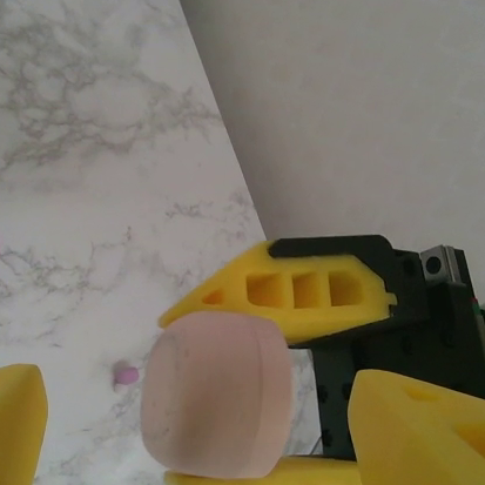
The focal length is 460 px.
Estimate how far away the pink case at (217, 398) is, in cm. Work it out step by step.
Real span ≈ 3.8 cm
Edges: (210, 477), (226, 312)
Span in pixels = √((226 - 210)² + (477 - 312)²) = 166 px
Depth = focal length · real span / span in pixels = 460 · 3.8 / 166 = 10.5 cm
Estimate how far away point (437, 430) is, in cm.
6.5
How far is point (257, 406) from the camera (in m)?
0.100
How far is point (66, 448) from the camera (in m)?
0.343
